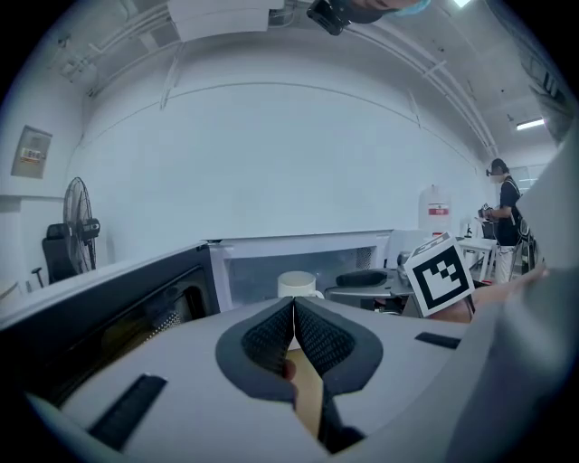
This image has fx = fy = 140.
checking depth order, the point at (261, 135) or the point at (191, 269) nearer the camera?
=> The point at (191, 269)
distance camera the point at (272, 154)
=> ~19.3 centimetres
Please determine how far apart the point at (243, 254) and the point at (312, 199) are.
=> ~13.4 centimetres
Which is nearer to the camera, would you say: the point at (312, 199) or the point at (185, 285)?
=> The point at (185, 285)
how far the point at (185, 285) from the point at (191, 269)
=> ~1.8 centimetres
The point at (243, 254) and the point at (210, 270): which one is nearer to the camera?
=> The point at (210, 270)
